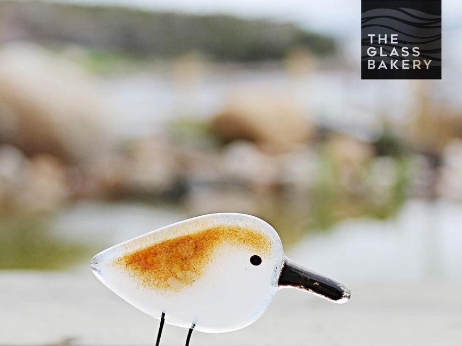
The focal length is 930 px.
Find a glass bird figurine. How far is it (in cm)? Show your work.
Location: (206, 274)
Edges: (95, 274), (342, 283)
Span in the image = sqrt((342 - 95)**2 + (283 - 274)**2) = 247 px
Actual span ~ 10.7 cm
Distance from the camera = focal length * actual span / span in the image = 930 * 10.7 / 247 = 40.3 cm
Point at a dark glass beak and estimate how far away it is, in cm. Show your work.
Location: (312, 282)
Edges: (281, 270), (349, 296)
Span in the image = sqrt((349 - 281)**2 + (296 - 270)**2) = 73 px
Actual span ~ 3.1 cm
Distance from the camera = focal length * actual span / span in the image = 930 * 3.1 / 73 = 39.5 cm
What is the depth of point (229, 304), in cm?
40.5
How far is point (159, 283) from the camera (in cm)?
40.3
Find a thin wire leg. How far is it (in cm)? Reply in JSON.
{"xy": [157, 341], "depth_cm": 42.1}
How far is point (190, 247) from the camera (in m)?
0.398
